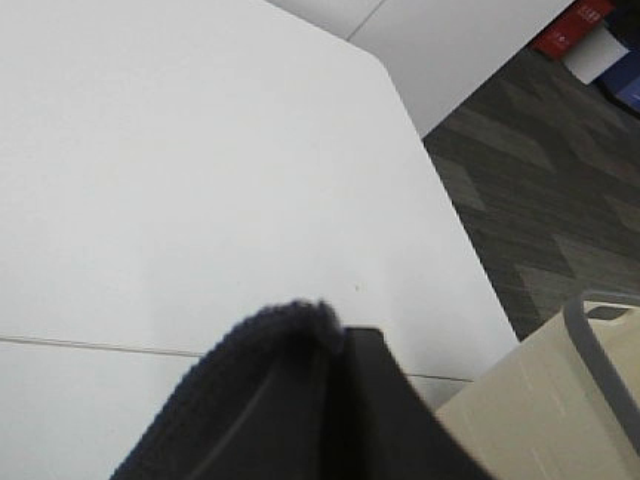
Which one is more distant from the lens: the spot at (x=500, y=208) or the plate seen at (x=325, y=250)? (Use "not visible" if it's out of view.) not visible
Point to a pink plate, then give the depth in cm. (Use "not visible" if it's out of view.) not visible
